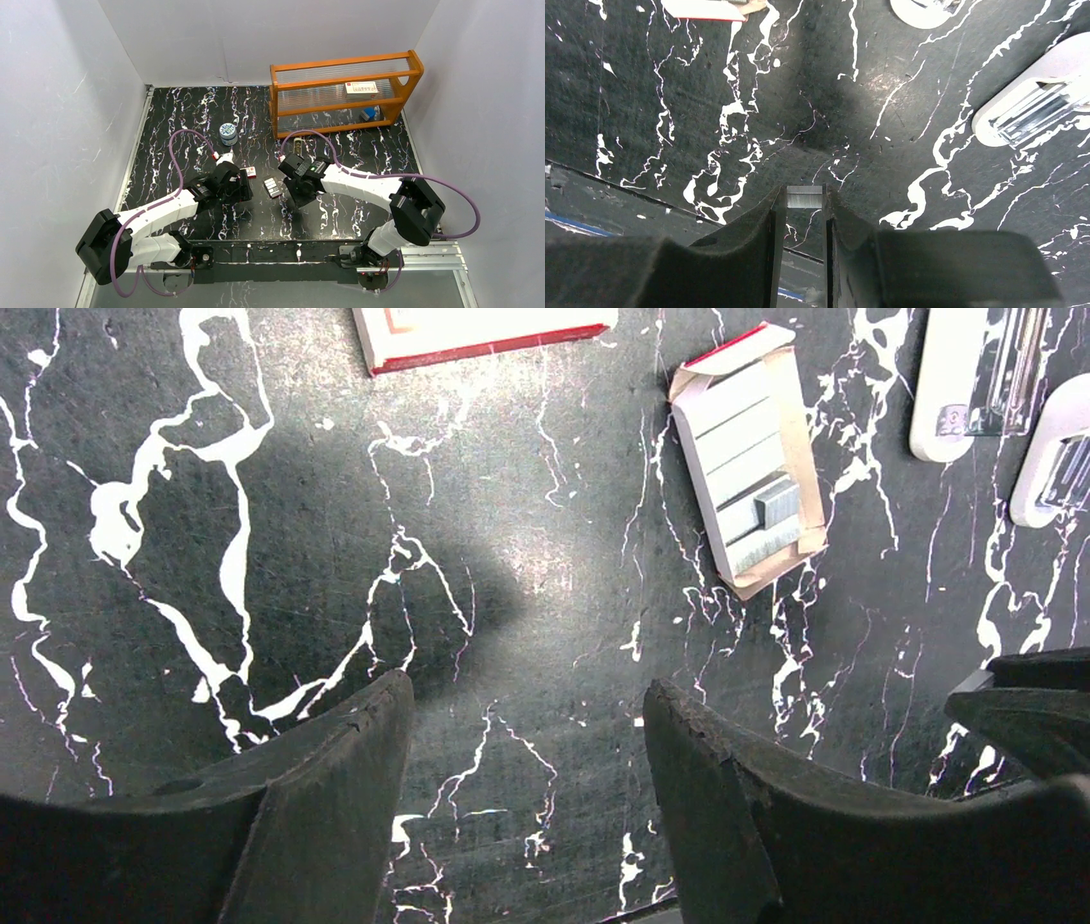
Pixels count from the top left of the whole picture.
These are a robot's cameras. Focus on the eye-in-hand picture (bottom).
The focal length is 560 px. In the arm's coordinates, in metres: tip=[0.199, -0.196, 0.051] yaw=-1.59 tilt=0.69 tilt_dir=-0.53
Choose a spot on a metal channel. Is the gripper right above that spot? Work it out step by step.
Metal channel: at (1024, 373)
Where the gripper would land: (483, 642)
Gap right in the image ≈ 0.232 m
Gap up in the image ≈ 0.094 m
Image right, in the arm's axes = (cos(yaw), sin(yaw)) = (cos(-1.59), sin(-1.59)) = (-0.019, -1.000)
Image up, in the arm's axes = (-sin(yaw), cos(yaw)) = (1.000, -0.019)
Move = gap right · image right + gap up · image up = 0.232 · (-0.019, -1.000) + 0.094 · (1.000, -0.019) = (0.090, -0.234) m
Goal = tip + move = (0.199, -0.196) + (0.090, -0.234) = (0.289, -0.430) m
Distance to move = √(0.090² + (-0.234)²) = 0.251 m
Lined up (within 0.02 m)? 0.251 ≥ 0.02, so no
